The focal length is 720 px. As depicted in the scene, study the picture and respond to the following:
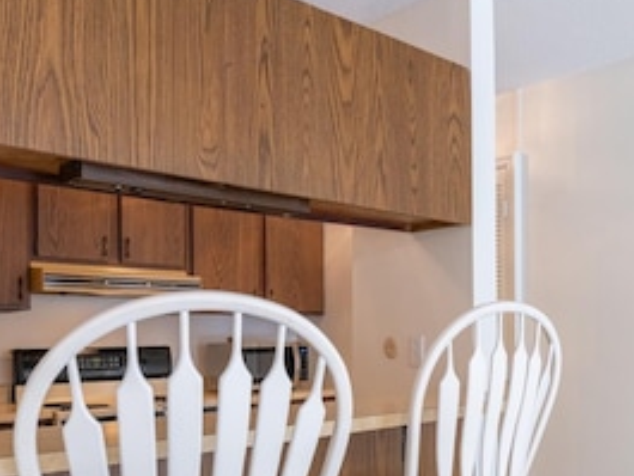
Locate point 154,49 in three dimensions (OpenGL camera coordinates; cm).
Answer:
(-32, 39, -171)

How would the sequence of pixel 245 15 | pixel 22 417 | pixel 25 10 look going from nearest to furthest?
pixel 22 417, pixel 25 10, pixel 245 15

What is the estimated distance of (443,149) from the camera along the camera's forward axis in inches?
88.8

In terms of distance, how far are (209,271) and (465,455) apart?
267cm

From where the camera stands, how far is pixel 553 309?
303 cm

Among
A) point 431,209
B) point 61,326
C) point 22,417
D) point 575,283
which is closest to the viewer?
point 22,417

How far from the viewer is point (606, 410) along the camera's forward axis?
2766mm

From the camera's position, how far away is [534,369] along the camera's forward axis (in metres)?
1.57

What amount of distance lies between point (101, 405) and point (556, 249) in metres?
2.11

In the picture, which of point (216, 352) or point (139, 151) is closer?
point (139, 151)

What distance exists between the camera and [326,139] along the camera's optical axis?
1.98 m

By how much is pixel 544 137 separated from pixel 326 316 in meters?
1.75

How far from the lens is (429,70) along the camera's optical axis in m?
2.25

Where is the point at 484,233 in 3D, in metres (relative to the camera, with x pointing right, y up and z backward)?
(0.56, 0.01, -2.33)

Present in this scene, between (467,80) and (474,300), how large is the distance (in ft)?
2.33

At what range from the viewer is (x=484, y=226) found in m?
2.33

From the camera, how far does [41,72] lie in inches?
61.8

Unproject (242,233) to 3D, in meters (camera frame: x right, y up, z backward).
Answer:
(-0.36, 0.01, -4.07)

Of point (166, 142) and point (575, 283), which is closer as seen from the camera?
point (166, 142)

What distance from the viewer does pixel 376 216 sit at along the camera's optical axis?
226 cm

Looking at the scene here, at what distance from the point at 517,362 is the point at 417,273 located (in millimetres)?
977

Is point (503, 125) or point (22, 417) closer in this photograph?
point (22, 417)

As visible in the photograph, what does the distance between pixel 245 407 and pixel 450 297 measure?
1375mm
